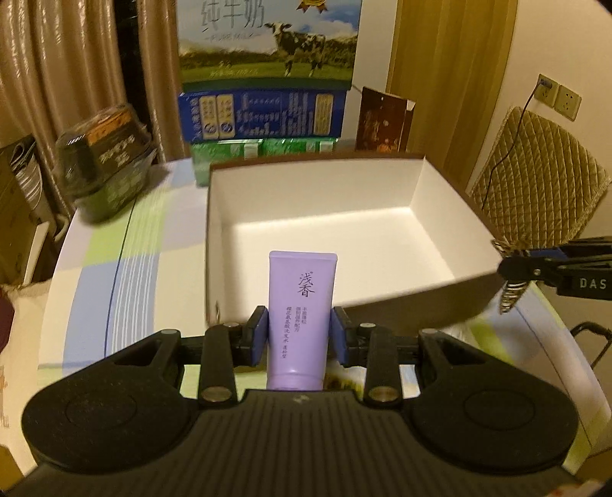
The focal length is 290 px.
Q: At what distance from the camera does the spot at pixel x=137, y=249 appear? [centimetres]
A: Measured from the camera, the spot at pixel x=137, y=249 is 40.9 cm away.
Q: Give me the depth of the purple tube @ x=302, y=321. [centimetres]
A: Along the camera's viewing axis, the purple tube @ x=302, y=321 is 14.3 cm out.
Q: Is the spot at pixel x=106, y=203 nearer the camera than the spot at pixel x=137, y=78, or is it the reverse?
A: Looking at the spot at pixel x=106, y=203 and the spot at pixel x=137, y=78, what sits nearer the lens is the spot at pixel x=106, y=203.
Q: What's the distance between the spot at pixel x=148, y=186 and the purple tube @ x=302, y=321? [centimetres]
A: The vector from the spot at pixel x=148, y=186 to the purple tube @ x=302, y=321 has a length of 52.6 cm.
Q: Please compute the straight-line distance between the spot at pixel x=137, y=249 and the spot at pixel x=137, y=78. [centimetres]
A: The segment joining the spot at pixel x=137, y=249 and the spot at pixel x=137, y=78 has a length of 114.5 cm.
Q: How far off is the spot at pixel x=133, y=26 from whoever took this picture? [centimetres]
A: The estimated depth of the spot at pixel x=133, y=26 from the camera is 84.9 cm.
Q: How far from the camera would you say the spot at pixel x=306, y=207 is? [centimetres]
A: From the lens, the spot at pixel x=306, y=207 is about 46.1 cm away.
